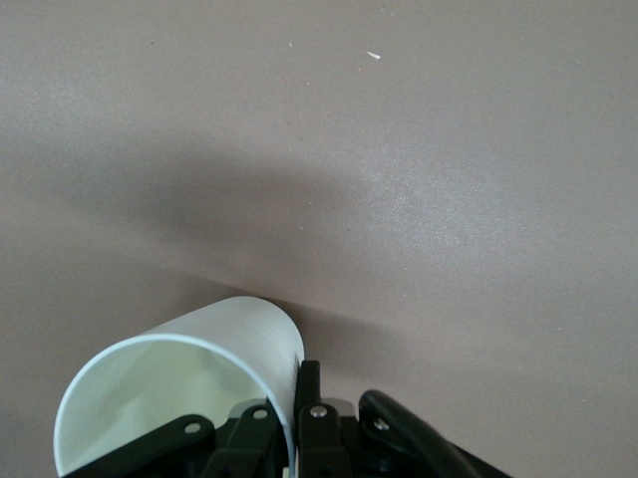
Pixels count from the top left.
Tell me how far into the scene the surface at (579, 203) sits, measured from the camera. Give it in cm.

Roughly 18.5 cm

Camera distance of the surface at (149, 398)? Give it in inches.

Roughly 6.0 in

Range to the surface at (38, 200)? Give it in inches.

Roughly 7.3 in

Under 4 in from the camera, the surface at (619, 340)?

No

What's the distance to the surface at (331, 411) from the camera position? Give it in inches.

Roughly 4.6 in

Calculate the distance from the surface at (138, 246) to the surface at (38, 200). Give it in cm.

Roughly 5.3 cm

